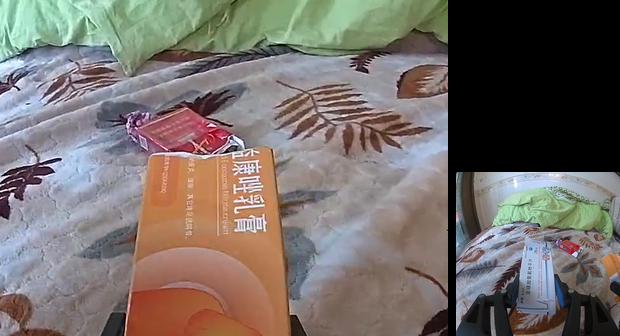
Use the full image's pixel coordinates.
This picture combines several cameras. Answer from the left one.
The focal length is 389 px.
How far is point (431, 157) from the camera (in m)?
0.277
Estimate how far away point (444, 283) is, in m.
0.198
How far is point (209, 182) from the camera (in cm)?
12.8
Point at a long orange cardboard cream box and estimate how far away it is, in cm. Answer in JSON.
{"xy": [209, 297], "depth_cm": 10.7}
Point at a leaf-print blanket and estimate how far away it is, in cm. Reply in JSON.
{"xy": [430, 227], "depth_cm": 23.1}
